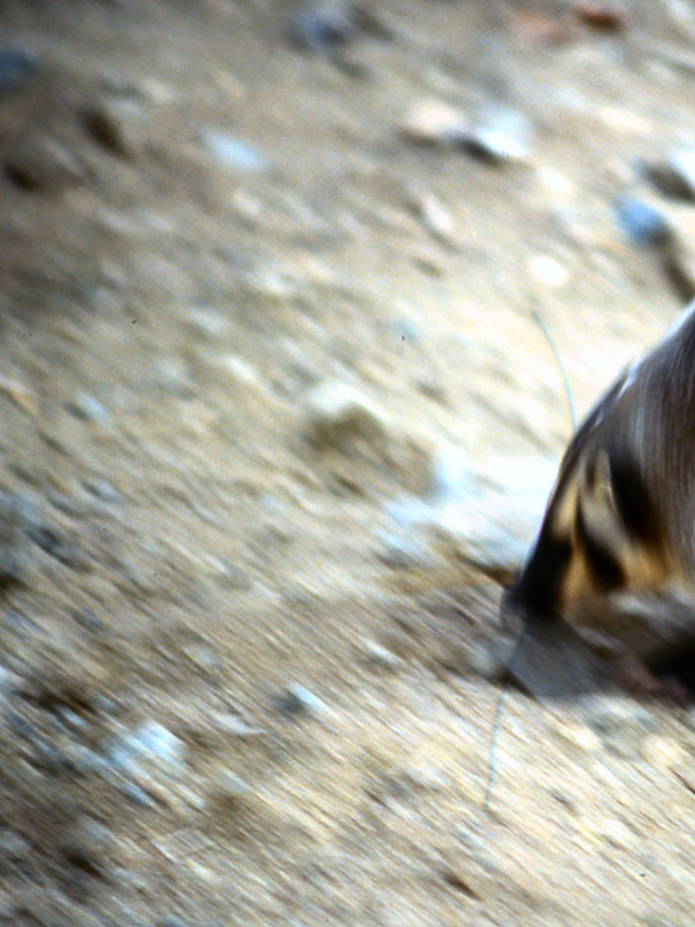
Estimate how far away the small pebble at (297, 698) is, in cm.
439.8
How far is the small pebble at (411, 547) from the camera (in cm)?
452.6
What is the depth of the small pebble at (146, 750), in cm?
434.8
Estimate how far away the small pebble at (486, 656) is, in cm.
446.6
